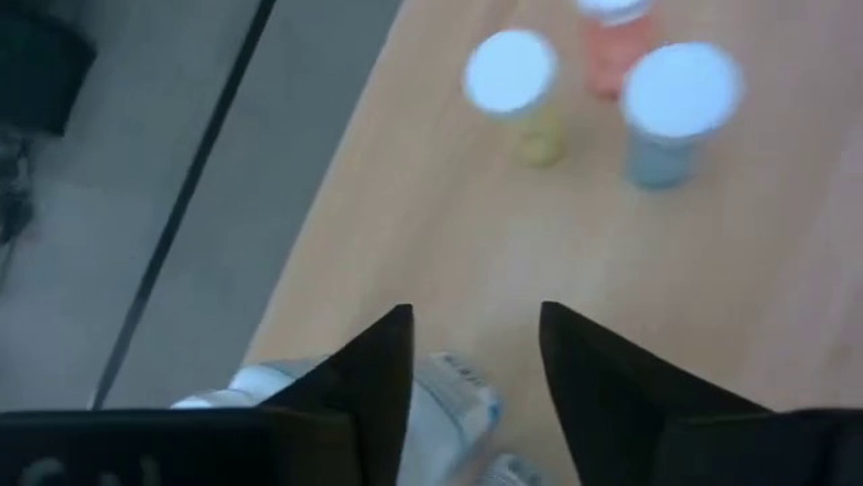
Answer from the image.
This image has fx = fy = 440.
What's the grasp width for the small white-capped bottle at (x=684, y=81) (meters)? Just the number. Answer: 0.026
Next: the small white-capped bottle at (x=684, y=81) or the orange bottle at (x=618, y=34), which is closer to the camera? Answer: small white-capped bottle
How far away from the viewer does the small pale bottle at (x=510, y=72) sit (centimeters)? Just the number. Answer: 13.2
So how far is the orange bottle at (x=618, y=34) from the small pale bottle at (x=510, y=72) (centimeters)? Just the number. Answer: 4.3
